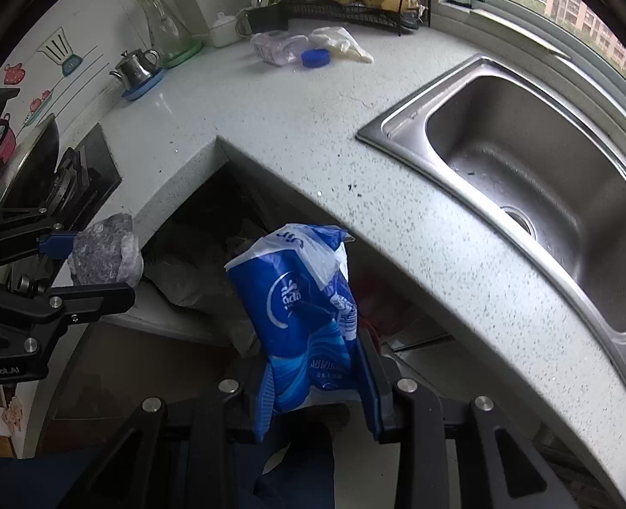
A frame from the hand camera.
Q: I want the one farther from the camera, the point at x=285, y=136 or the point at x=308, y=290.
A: The point at x=285, y=136.
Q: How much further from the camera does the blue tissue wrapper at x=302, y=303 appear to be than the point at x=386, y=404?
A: Approx. 1.3 inches.
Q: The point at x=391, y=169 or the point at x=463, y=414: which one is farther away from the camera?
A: The point at x=391, y=169.
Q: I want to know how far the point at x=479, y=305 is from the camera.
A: Approx. 6.9 inches.
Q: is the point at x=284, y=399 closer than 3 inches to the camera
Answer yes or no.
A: No.
